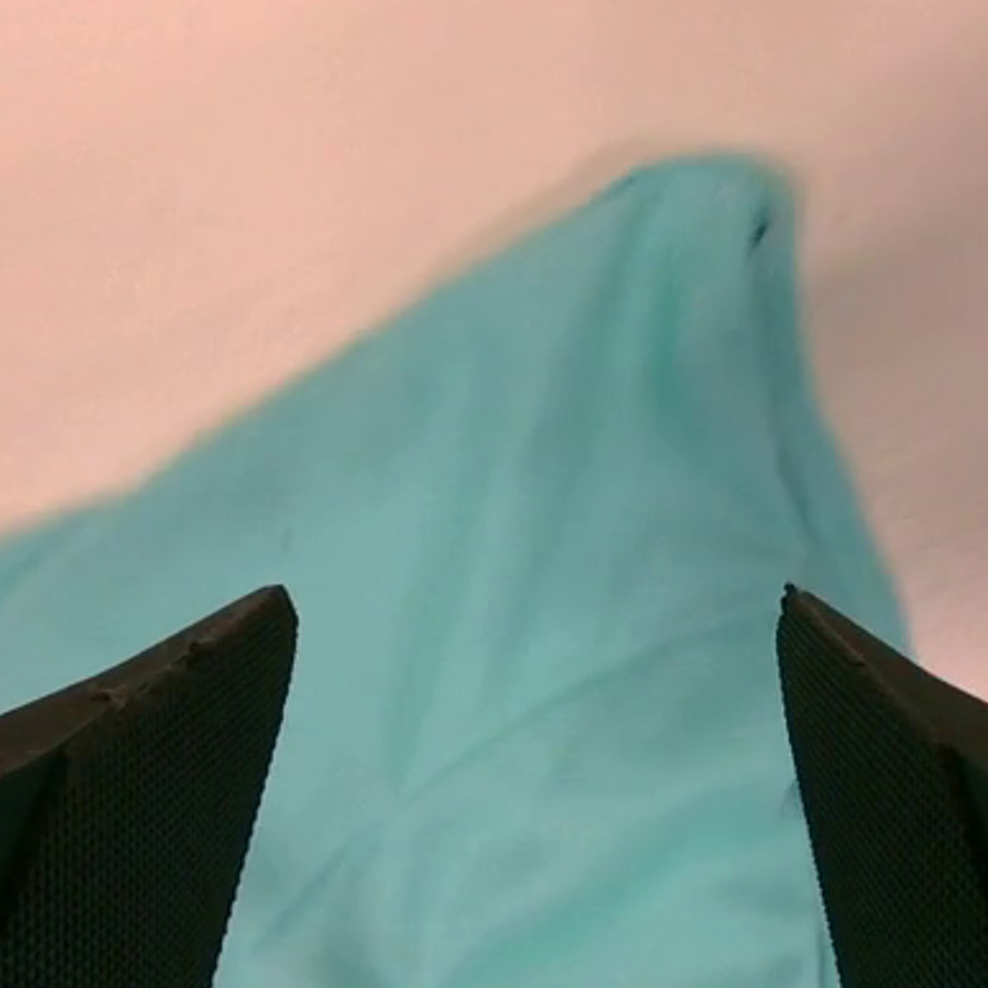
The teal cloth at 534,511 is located 12.4 cm from the end effector's fingertips.
